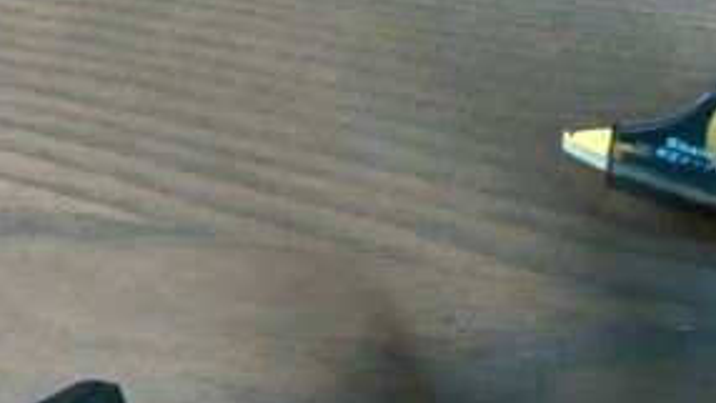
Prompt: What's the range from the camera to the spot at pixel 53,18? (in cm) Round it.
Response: 30 centimeters, roughly.

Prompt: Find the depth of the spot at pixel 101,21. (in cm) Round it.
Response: I'd estimate 29 centimeters.

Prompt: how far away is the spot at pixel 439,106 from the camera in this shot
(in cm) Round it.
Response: I'd estimate 24 centimeters.

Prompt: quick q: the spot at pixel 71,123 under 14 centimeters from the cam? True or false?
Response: false

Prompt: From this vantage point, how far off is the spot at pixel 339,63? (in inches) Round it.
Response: Somewhere near 10 inches.

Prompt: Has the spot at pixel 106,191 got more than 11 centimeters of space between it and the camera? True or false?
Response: true

